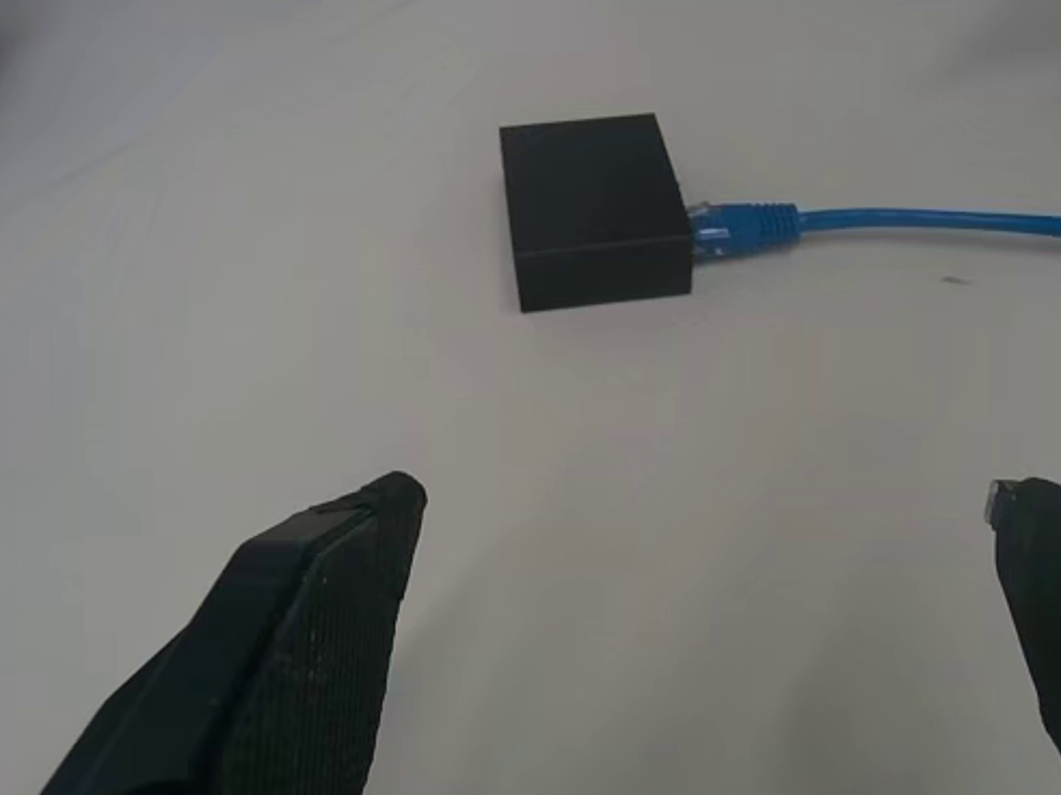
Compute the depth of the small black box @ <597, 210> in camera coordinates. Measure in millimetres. around 219 mm
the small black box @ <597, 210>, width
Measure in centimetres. around 4 cm
